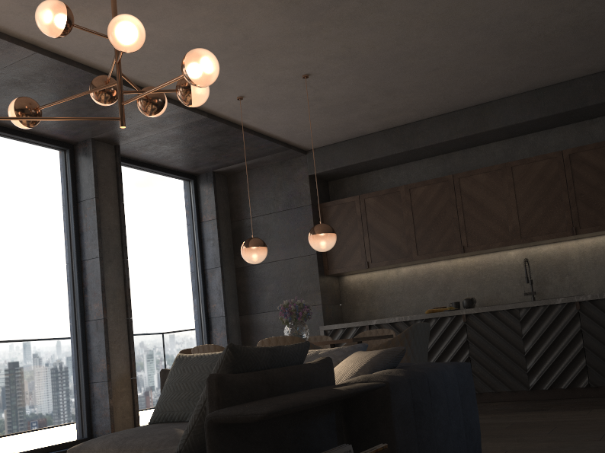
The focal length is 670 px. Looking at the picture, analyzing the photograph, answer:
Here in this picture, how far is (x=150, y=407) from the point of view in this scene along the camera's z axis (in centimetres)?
716

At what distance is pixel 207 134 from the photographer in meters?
7.02

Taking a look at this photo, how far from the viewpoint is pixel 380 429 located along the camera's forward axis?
2.67 m

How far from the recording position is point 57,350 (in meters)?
6.30

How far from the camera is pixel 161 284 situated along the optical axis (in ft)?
25.2

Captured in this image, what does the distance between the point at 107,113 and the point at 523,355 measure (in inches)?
179

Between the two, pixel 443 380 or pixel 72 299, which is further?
pixel 72 299

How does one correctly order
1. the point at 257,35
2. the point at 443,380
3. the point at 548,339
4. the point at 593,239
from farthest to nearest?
the point at 593,239 > the point at 548,339 > the point at 257,35 > the point at 443,380

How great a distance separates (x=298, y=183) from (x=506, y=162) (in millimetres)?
2403

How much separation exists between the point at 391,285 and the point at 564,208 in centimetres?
216

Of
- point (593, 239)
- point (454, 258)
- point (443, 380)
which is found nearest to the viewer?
point (443, 380)

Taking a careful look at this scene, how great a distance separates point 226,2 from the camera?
4580mm

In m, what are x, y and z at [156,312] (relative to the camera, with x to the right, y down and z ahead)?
(-1.64, 0.97, 7.52)

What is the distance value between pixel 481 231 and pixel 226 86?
10.0ft

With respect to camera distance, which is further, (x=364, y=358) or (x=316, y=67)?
(x=316, y=67)

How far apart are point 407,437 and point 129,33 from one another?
2.37 meters

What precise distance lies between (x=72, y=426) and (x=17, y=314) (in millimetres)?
1200

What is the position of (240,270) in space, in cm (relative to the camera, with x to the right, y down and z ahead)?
(-78, 56, 845)

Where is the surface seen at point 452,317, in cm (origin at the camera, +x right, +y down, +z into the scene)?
(155, 94, 690)

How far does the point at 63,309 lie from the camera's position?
6.45 meters

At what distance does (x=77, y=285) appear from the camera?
6.60 metres

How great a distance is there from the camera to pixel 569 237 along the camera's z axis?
6670 millimetres

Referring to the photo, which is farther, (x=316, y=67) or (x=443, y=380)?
(x=316, y=67)
